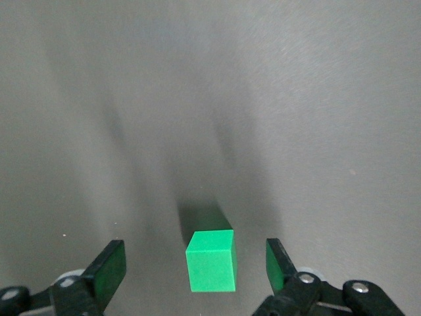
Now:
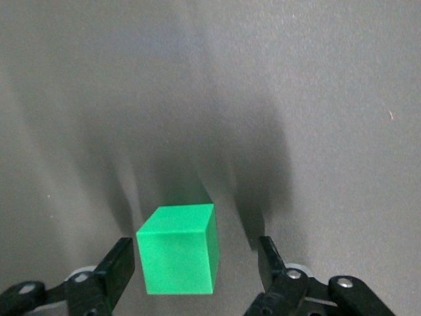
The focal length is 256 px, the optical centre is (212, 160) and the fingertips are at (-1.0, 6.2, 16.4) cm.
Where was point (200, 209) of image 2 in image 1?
[224, 234]
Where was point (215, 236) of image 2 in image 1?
[234, 252]
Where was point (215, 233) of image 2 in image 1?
[234, 250]
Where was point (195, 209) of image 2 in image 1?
[221, 233]
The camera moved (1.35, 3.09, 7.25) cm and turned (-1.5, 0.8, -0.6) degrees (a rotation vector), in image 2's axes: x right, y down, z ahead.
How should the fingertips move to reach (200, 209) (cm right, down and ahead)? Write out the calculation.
In image 1: (224, 234)
Lens distortion: small
With the camera's turn undone = (224, 234) rotated by (1.5, -0.8, 0.6) degrees = (220, 227)
Disparity in x = 220 - 200 = 20 px
Pixels from centre = 220 - 212 = 8 px
Depth = (focal length * move right - pixels from centre * move ahead) / disparity = (256 * 1.35 - 8 * 7.25) / 20 = (345.6 - 58) / 20 = 287.6 / 20 = 14.4 cm
Right of the camera = (x - centre x) * depth / focal length = (200 - 212) * 14.4 / 256 = -0.7 cm
Down from the camera = (y - centre y) * depth / focal length = (209 - 160) * 14.4 / 256 = 2.8 cm
From the fingertips = (right, down, depth) - fingertips = (-0.7, 2.8, 14.4) - (-1.0, 6.2, 16.4) = (0.3, -3.4, -2.0) cm
Would closing now pinch that exact spot? no
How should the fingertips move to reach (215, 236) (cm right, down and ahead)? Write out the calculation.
In image 1: (234, 252)
Lens distortion: small, but the parallax is too slight for a reliable depth
Depth ≈ 14.6 cm
Right of the camera = (x - centre x) * depth / focal length = (215 - 212) * 14.6 / 256 = 0.2 cm
Down from the camera = (y - centre y) * depth / focal length = (236 - 160) * 14.6 / 256 = 4.3 cm
From the fingertips = (right, down, depth) - fingertips = (0.2, 4.3, 14.6) - (-1.0, 6.2, 16.4) = (1.2, -1.9, -1.8) cm
Would closing now pinch that exact spot? no
